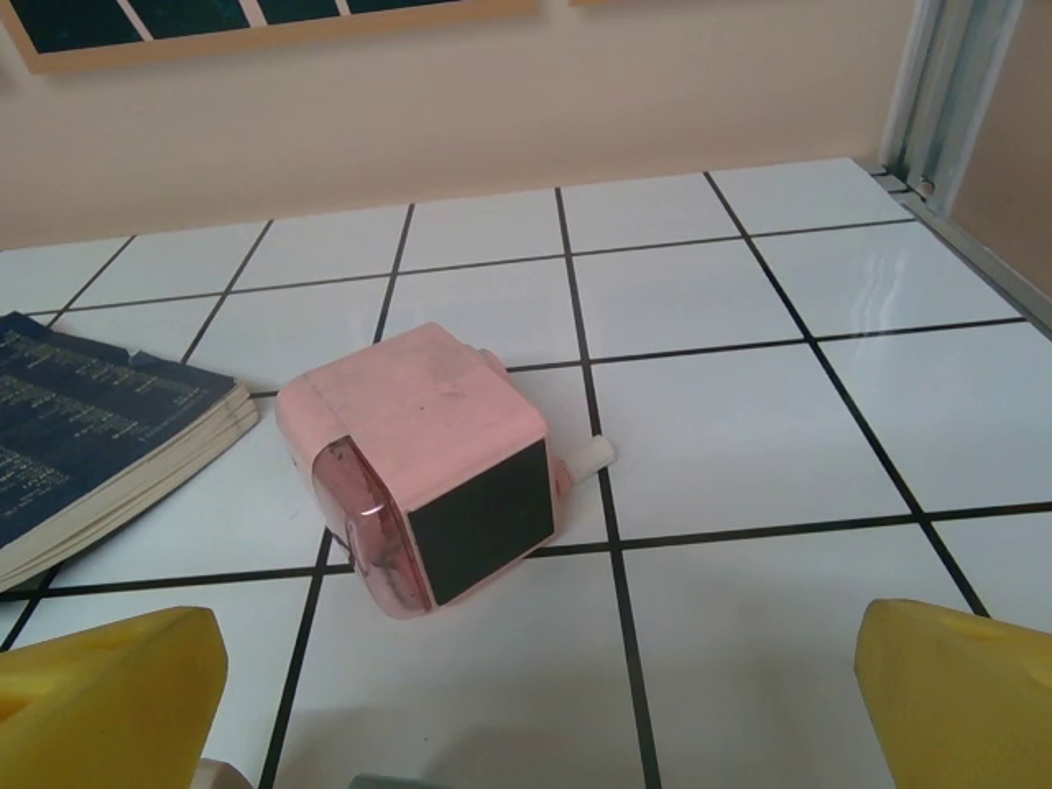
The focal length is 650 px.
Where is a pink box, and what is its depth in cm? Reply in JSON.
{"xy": [431, 469], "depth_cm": 17.3}
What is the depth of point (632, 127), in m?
0.45
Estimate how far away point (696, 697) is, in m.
0.17
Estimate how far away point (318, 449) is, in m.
0.19
